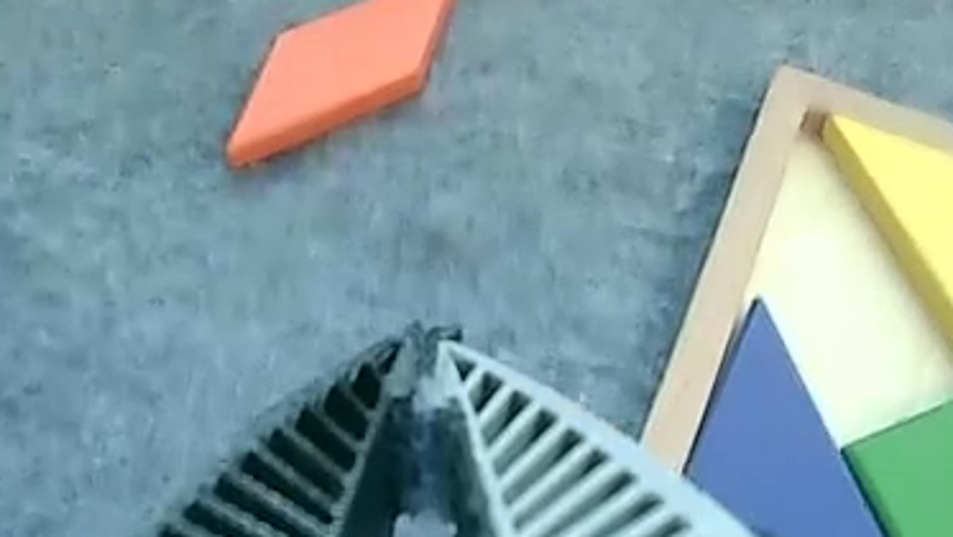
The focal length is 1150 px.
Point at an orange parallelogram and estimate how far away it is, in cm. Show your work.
Location: (348, 62)
Opposite edges: (237, 112), (451, 20)
Apparent size = sqrt((451 - 237)^2 + (112 - 20)^2) = 233 px
Physical size: about 5.7 cm
Depth = focal length * physical size / apparent size = 1150 * 5.7 / 233 = 28.1 cm
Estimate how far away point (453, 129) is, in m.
0.273
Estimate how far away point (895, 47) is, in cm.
29.1
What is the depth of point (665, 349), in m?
0.247
